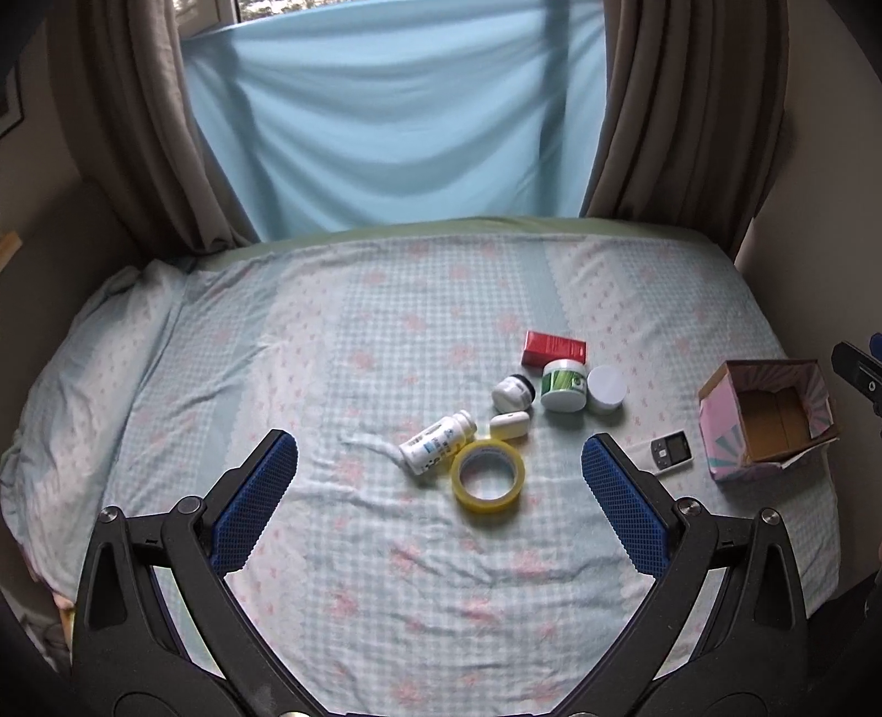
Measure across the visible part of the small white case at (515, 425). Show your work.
Real size ~ 5.9 cm
Endpoints: (489, 429), (530, 424)
Size in pixels = sqrt((530 - 489)**2 + (429 - 424)**2) = 41 px
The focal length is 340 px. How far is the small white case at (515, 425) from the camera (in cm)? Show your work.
Distance from the camera = focal length * real size / size in pixels = 340 * 5.9 / 41 = 48.9 cm
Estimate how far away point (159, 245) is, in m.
0.80
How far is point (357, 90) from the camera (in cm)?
73.2
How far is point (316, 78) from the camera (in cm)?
69.0
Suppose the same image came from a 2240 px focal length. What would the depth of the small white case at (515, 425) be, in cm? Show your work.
Distance from the camera = focal length * real size / size in pixels = 2240 * 5.9 / 41 = 322.3 cm
